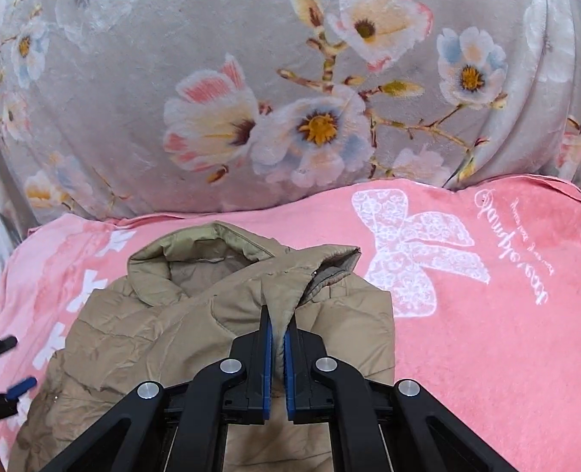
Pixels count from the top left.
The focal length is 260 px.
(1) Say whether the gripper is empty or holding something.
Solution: Holding fabric
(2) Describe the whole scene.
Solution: A black gripper with blue-edged fingers is pinching an olive-khaki garment that lies on pink bedding with white bow designs and lettering. Behind it is a grey fabric printed with large white, pink and blue flowers.
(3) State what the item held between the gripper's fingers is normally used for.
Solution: It looks like a jacket, which is worn over other clothes for warmth and cover.
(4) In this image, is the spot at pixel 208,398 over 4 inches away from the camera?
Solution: No
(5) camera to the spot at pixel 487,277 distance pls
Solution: 11.9 inches
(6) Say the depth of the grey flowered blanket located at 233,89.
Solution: 13.5 inches
